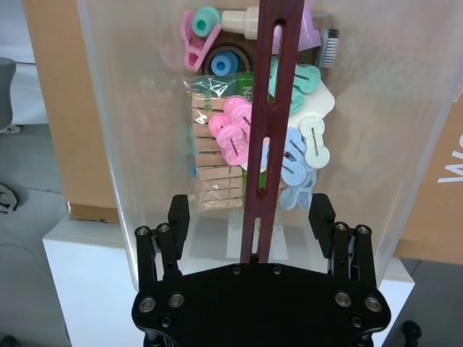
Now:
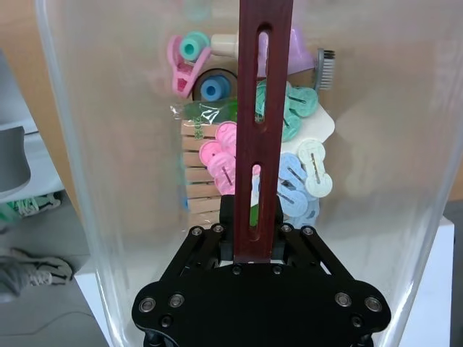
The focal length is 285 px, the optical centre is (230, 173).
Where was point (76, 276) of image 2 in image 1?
[45, 240]
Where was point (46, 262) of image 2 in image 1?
out of view
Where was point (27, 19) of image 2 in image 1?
out of view
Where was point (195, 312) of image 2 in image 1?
on the gripper
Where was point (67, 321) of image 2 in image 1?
[0, 249]
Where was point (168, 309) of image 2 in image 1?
on the gripper
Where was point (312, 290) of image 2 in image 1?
on the gripper
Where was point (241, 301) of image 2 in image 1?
on the gripper
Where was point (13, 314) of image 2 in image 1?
out of view
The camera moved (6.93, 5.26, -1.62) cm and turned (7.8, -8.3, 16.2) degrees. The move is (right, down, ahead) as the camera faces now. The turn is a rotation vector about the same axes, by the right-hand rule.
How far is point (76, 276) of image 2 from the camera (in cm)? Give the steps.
Same point in image 1: (45, 240)
Lens distortion: small
Without the rotation = (45, 240) rotated by (-7.8, 8.3, -16.2) degrees = (121, 319)
Shift in x = 121 − 76 = 45 px
Pixels from centre = 121 − 230 = -109 px
Depth = (focal length × move right − pixels from centre × move ahead) / shift = (285 × 6.93 − (-109) × (-1.62)) / 45 = (1975.05 − 176.58) / 45 = 1798.47 / 45 = 40.0 cm
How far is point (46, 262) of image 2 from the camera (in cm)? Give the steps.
Same point in image 1: out of view, so can't triangulate
Depth ≈ 98.4 cm
